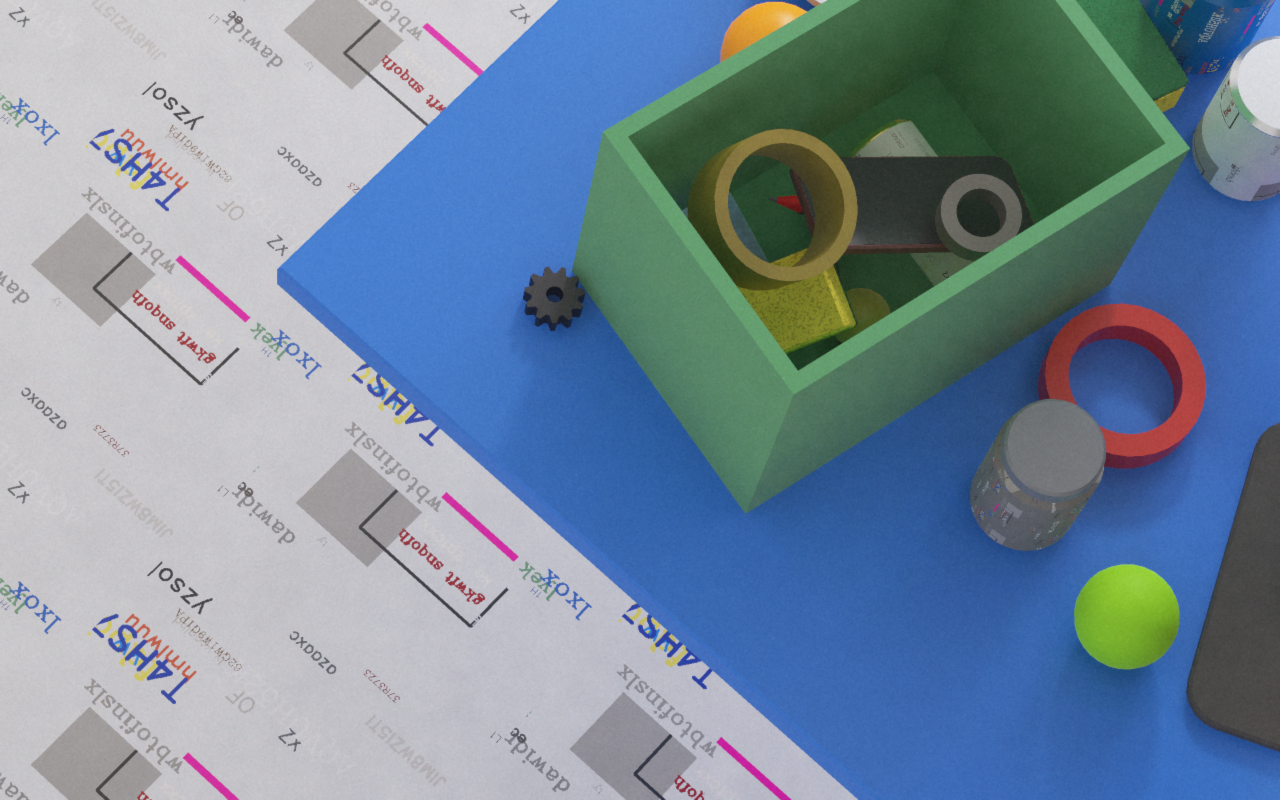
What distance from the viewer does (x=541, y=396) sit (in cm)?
237.9

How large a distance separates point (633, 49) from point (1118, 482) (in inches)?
17.17

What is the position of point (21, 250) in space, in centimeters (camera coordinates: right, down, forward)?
(-51.5, -12.4, 305.5)

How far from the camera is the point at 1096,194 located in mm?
2226

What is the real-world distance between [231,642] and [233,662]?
1.7 cm

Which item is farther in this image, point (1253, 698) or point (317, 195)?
point (317, 195)

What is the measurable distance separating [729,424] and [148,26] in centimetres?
102.3

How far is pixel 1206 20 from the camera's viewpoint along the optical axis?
7.976 ft

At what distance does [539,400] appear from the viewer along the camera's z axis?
237.8cm

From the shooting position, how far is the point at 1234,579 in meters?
2.373

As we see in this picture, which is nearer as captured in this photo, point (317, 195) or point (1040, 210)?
point (1040, 210)

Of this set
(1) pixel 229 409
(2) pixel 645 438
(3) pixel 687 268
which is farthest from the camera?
(1) pixel 229 409

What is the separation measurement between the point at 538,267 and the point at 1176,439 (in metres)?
0.431

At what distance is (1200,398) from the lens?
7.875ft

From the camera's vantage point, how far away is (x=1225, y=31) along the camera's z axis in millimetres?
2443

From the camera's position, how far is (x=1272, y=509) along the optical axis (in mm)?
2393

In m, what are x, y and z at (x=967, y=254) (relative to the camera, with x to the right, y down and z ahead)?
(0.205, -0.091, 2.302)
